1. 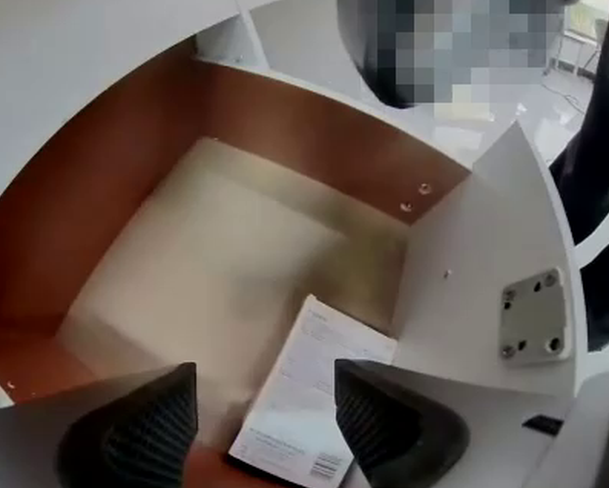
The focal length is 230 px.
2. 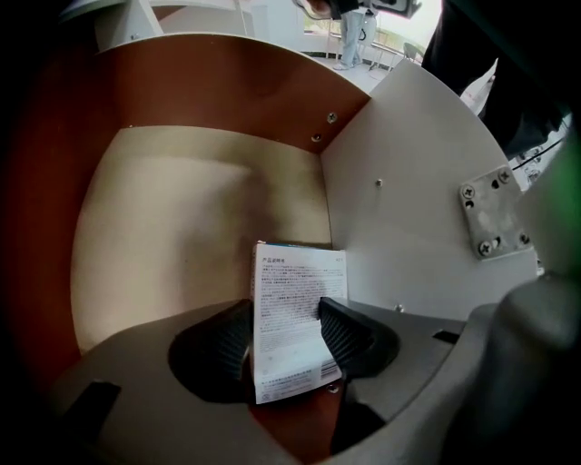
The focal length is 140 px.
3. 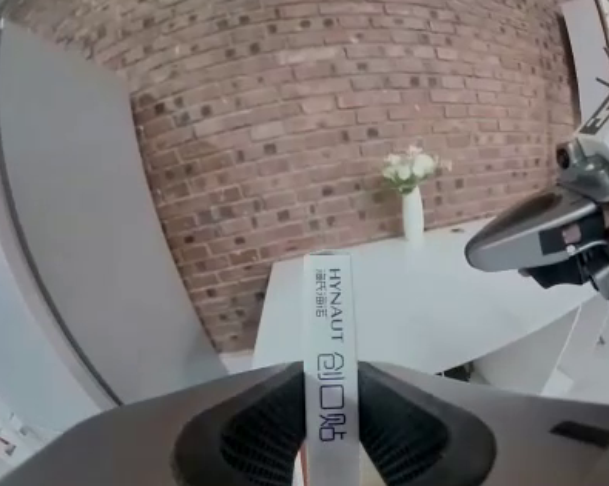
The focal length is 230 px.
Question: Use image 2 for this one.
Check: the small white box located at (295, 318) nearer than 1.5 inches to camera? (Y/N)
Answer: N

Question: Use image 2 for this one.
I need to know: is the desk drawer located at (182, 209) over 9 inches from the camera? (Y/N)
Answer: N

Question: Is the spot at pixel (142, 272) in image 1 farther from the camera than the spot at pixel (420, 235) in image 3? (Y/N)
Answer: N

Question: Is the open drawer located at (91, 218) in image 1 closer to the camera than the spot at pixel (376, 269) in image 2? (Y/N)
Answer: N

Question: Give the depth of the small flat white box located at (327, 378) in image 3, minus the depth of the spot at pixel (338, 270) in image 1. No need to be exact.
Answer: -5 inches

